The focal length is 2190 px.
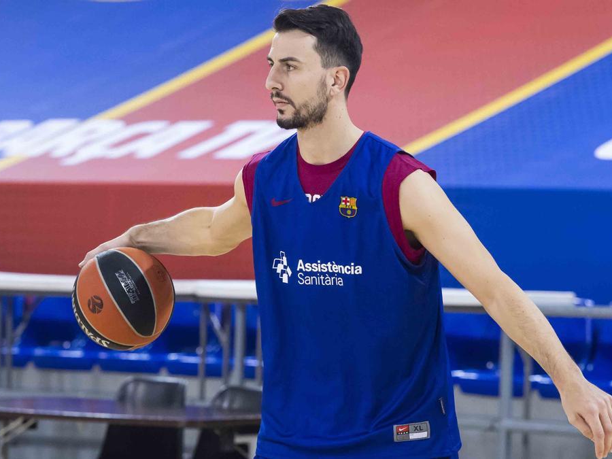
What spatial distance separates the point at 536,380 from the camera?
12497 millimetres

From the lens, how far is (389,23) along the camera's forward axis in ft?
50.5

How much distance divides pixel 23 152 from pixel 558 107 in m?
4.11

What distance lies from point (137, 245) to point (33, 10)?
40.1 ft

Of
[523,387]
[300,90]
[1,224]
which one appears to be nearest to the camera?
[300,90]

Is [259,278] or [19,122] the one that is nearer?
[259,278]

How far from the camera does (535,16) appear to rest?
47.6ft

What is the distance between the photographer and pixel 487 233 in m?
13.1

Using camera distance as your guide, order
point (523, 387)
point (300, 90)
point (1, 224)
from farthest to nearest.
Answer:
point (1, 224) → point (523, 387) → point (300, 90)

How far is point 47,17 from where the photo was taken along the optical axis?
57.3 feet

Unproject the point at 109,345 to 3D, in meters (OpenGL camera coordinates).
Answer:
(-0.52, -0.31, -5.82)

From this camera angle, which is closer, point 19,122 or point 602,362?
point 602,362

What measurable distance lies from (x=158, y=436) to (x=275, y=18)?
592cm

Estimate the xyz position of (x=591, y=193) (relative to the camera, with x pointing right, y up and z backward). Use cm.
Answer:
(165, 21, -1263)

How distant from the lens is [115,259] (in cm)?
565

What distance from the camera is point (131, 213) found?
14555mm

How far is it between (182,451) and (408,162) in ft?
19.2

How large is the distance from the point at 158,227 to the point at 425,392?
1.24 m

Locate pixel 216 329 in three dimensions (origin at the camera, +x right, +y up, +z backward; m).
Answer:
(-0.55, -0.62, -13.56)

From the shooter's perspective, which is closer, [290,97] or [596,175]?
[290,97]

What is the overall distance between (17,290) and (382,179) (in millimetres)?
8896

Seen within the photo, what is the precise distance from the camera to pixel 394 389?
464cm

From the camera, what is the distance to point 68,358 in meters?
14.7
